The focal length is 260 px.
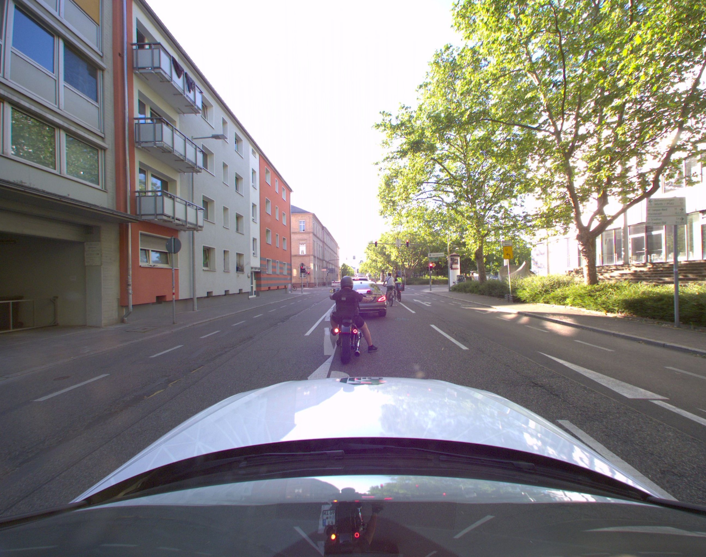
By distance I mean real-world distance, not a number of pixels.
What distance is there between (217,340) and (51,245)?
752 cm

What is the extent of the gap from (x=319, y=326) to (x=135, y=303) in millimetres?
7280

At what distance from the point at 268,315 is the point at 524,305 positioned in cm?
1237

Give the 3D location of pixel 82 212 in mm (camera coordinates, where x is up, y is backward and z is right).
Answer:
(1858, -7688, -8010)

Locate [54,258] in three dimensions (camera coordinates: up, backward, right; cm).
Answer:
(63, -907, -1041)

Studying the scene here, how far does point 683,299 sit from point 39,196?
57.1ft

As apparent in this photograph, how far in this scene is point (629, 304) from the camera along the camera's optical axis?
8.73m

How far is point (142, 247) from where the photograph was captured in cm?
1069

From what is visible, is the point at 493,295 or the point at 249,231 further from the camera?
the point at 249,231

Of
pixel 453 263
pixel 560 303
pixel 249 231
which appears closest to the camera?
pixel 560 303

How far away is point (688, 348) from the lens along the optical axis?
5.47 m

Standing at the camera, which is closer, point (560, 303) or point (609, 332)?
point (609, 332)

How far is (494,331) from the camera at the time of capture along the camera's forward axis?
24.4ft

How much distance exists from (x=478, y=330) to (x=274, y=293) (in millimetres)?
21851

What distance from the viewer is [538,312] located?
10632mm

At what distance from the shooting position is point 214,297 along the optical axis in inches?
615

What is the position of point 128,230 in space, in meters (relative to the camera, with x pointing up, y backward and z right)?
(1.66, -9.55, -8.28)

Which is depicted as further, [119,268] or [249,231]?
[249,231]

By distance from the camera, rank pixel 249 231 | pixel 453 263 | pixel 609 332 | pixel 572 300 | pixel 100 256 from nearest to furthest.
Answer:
1. pixel 609 332
2. pixel 100 256
3. pixel 572 300
4. pixel 249 231
5. pixel 453 263

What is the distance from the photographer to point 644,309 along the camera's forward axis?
8292 mm

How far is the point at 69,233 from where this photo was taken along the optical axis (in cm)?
840

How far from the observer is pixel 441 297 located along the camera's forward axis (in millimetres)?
21434

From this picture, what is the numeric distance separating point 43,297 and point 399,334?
39.7 ft
